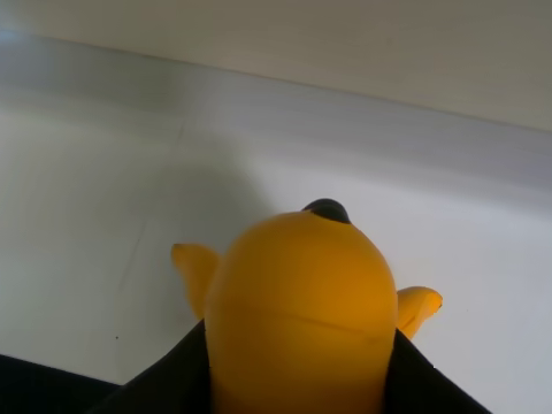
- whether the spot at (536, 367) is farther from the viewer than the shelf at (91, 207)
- No
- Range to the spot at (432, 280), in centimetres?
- Approx. 20.2 cm
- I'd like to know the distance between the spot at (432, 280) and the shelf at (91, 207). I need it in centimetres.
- Approx. 19.9 cm
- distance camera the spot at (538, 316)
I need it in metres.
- Approx. 0.195 m
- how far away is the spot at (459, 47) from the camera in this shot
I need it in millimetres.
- Approx. 204 mm
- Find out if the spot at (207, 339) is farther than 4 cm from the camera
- Yes
